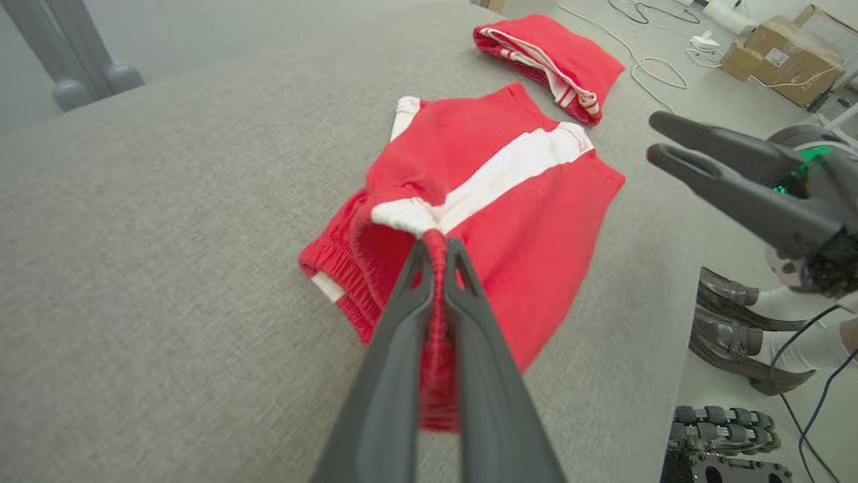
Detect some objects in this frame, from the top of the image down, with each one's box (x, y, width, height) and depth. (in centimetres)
- folded red cloth: [473, 15, 152, 110], 38.3 cm
- white power strip: [690, 30, 30, 21], 197.5 cm
- brown shoe: [696, 268, 110, 63], 68.2 cm
- brown shoe: [689, 305, 126, 90], 61.7 cm

